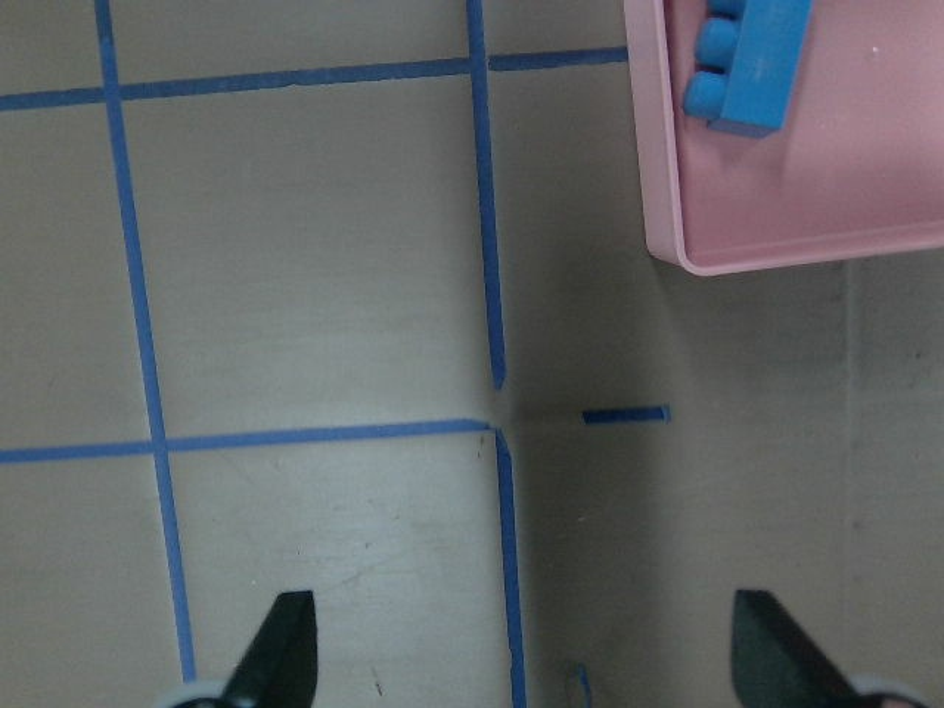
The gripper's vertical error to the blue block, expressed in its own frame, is 20.9 cm up.
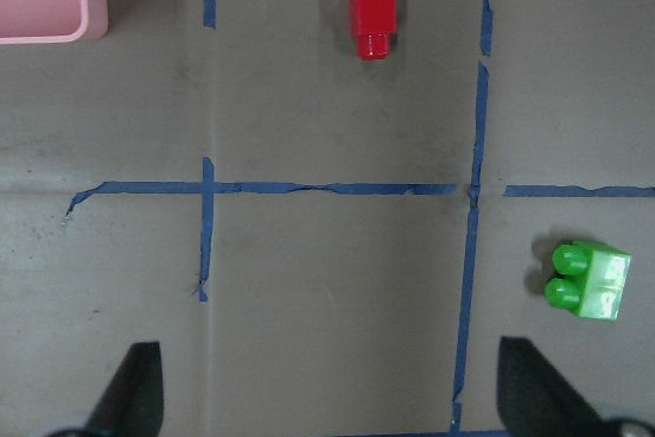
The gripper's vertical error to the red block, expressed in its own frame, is 14.4 cm up.
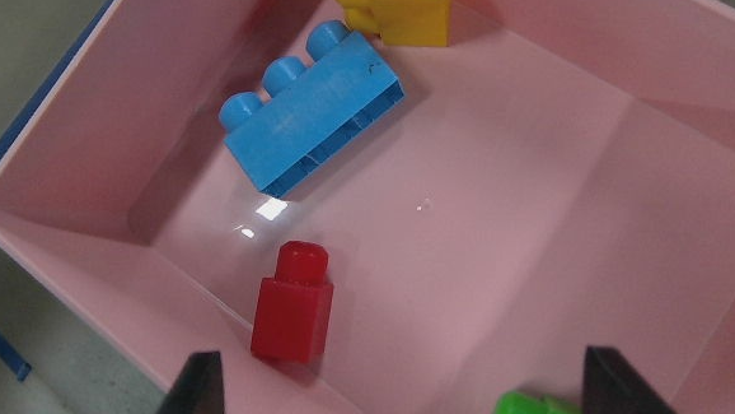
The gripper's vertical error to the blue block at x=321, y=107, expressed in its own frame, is 6.2 cm up.
